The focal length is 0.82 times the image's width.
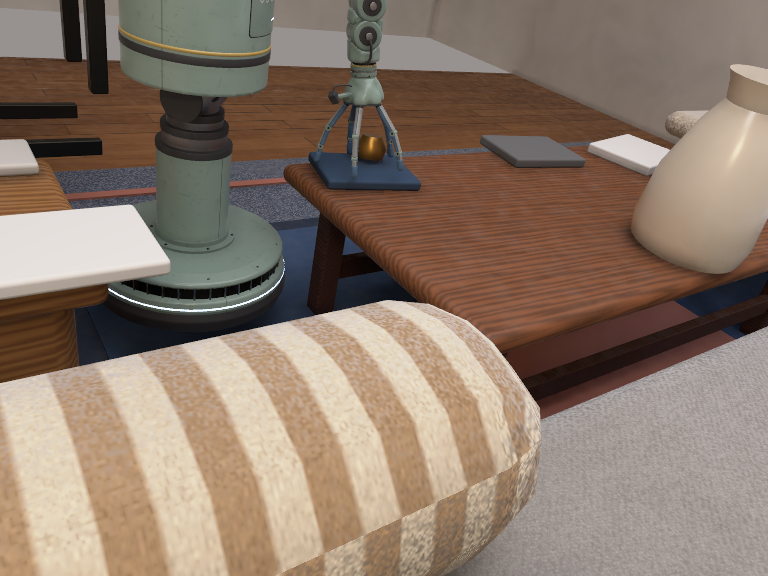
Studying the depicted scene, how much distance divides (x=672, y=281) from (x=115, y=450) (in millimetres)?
1285

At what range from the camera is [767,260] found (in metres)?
1.599

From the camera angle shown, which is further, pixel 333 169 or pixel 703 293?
pixel 703 293

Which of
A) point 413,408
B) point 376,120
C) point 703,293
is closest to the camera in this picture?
point 413,408

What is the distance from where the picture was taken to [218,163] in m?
1.362

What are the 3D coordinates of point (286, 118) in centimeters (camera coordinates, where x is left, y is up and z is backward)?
(49.5, 86.1, -321.1)

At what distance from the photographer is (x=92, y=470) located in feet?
1.165

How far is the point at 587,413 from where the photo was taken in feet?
2.785

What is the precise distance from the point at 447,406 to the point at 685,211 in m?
1.142

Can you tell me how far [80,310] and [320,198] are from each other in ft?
2.243

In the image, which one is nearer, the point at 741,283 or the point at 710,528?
the point at 710,528

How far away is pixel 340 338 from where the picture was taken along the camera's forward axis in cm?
49.6

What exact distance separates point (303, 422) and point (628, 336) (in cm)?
171.7

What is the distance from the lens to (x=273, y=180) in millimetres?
2468

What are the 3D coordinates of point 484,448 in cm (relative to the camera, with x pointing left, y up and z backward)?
(-7.6, -12.1, -47.5)

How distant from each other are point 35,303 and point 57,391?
1.858 feet

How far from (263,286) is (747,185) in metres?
1.075

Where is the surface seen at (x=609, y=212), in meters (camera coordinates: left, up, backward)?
(-0.595, 0.199, -1.670)

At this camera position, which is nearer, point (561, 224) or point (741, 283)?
point (561, 224)

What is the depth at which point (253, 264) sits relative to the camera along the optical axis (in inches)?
56.53

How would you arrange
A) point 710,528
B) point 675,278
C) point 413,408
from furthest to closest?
1. point 675,278
2. point 710,528
3. point 413,408

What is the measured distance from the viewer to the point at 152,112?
2.934 meters

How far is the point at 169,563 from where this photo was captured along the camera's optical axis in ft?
1.138
